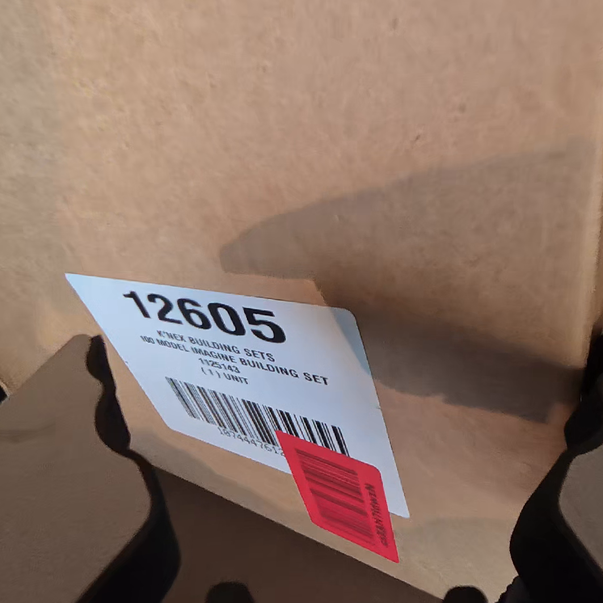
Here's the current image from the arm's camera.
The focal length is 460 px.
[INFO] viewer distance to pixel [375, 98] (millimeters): 96
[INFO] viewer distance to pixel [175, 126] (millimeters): 132
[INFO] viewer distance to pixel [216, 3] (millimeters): 105
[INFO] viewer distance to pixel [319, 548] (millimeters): 310
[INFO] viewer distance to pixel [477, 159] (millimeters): 91
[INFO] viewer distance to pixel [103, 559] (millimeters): 63
